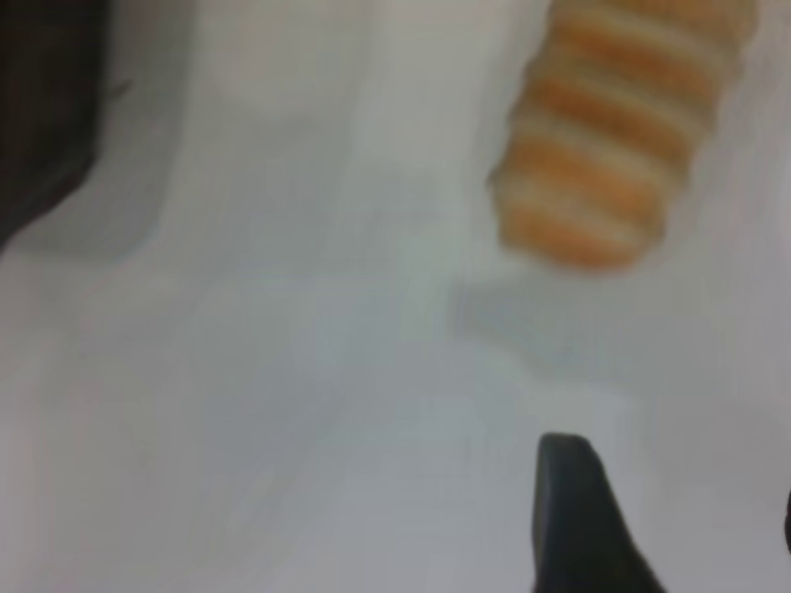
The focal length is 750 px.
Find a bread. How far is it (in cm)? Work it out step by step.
Pixel: (613, 114)
Edge pixels: (525, 85), (696, 147)
Size in pixels = sqrt((696 - 525)**2 + (147 - 85)**2) = 182 px
Real size ~ 5.5 cm
Depth = focal length * real size / size in pixels = 750 * 5.5 / 182 = 22.7 cm
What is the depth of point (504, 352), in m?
0.287
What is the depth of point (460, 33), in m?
0.269
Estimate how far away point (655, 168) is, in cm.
22.9
